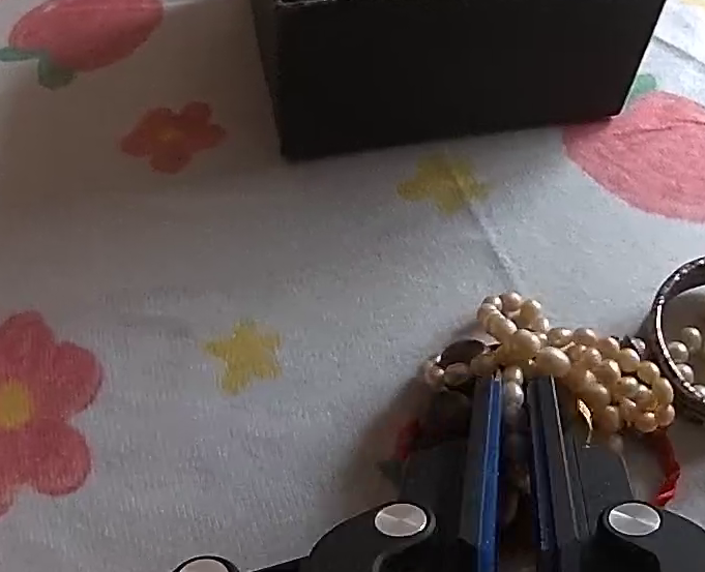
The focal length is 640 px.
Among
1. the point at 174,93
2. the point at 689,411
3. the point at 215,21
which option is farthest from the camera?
the point at 215,21

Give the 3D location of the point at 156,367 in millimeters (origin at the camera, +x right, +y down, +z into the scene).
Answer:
(-51, 21, 159)

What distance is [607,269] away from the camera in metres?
0.18

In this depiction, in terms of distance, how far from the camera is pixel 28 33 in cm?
25.0

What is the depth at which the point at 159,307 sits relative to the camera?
0.17m

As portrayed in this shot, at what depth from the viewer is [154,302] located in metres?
0.17

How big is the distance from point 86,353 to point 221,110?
0.10 m

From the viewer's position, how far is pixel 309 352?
163 mm

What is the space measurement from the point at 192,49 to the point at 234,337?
13.5 centimetres

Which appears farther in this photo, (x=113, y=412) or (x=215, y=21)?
(x=215, y=21)

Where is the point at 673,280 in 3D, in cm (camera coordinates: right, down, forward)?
(8.7, -0.1, 15.9)

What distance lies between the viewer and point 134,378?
0.16 meters

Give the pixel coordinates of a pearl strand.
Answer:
(588, 361)

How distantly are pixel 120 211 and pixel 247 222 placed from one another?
42mm

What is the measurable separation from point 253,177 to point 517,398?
11.3 centimetres

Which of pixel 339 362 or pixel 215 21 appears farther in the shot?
pixel 215 21

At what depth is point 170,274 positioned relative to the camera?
176 millimetres

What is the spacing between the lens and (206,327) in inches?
6.55

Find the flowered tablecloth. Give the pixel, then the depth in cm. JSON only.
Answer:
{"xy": [204, 279], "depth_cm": 17.5}
